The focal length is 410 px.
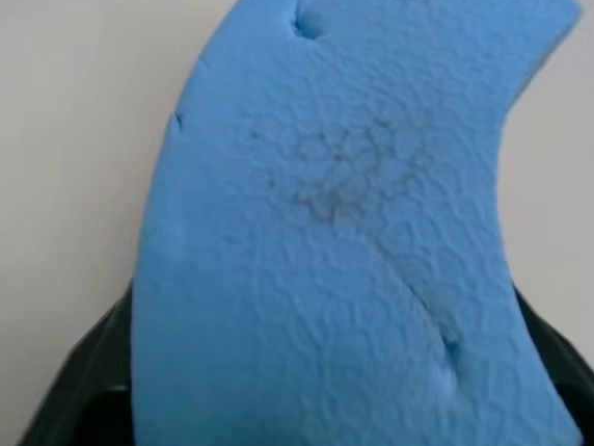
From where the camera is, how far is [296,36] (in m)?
0.064

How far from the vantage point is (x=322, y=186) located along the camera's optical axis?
57 millimetres

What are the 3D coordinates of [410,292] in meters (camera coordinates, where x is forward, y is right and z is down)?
(0.056, 0.015, 0.009)

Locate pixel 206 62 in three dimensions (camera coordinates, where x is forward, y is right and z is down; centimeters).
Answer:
(6.5, -1.4, -2.5)

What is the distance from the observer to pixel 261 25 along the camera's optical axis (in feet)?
0.214

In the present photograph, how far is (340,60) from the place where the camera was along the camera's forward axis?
0.205 feet

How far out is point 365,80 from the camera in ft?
0.202

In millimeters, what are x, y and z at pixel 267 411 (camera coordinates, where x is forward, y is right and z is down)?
(54, -4, 25)

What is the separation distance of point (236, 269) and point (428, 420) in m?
0.032

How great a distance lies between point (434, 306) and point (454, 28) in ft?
0.136

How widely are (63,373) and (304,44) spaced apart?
0.063m

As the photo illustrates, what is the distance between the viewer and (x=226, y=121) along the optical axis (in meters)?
0.061

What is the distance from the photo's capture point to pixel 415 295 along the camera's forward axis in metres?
0.055

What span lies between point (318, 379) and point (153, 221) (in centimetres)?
3.2

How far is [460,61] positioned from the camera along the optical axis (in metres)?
0.061

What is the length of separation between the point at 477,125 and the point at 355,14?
2.5 cm

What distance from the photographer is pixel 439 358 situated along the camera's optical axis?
5.5 cm

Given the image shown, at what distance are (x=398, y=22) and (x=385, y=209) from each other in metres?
0.030
